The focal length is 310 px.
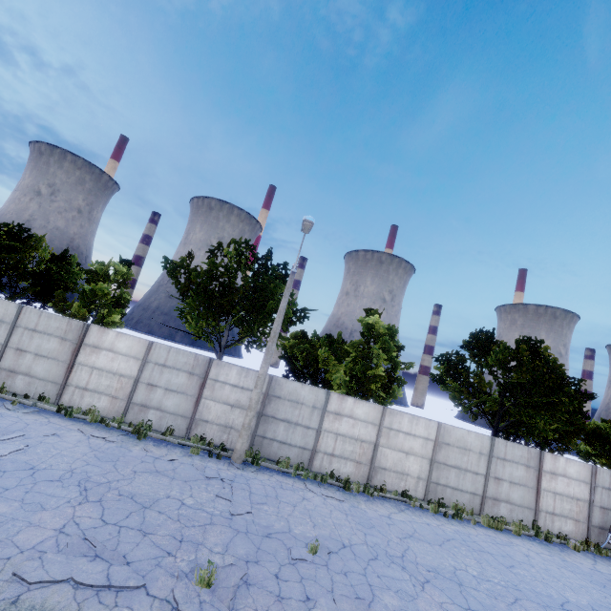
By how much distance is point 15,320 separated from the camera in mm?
13547

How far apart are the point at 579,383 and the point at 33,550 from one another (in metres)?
23.5

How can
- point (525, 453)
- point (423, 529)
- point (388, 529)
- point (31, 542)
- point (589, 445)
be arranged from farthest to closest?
point (589, 445)
point (525, 453)
point (423, 529)
point (388, 529)
point (31, 542)

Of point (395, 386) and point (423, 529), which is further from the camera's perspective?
point (395, 386)

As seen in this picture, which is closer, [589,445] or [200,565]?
[200,565]

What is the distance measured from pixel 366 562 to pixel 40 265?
23526mm

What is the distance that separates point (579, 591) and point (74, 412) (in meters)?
19.5

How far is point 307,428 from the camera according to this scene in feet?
47.5

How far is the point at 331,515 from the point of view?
10594 millimetres

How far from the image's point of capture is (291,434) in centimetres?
1434

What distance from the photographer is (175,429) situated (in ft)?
45.3

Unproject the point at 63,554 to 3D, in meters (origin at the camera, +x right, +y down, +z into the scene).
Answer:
(-4.66, 4.79, 5.89)

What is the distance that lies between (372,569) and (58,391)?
46.2 feet

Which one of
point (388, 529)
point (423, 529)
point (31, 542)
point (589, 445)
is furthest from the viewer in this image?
point (589, 445)

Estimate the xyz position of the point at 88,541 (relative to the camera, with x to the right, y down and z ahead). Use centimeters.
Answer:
(-454, 493, 638)

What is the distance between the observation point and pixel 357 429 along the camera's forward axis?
14.7 metres

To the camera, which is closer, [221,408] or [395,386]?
[221,408]

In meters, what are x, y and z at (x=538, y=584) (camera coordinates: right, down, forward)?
(7.57, 9.05, 9.91)

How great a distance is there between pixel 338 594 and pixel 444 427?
10.4m

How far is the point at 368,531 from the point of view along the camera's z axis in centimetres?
1020

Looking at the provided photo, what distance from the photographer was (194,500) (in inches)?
356

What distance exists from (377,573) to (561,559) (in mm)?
10044

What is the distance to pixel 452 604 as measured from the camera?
25.2 feet
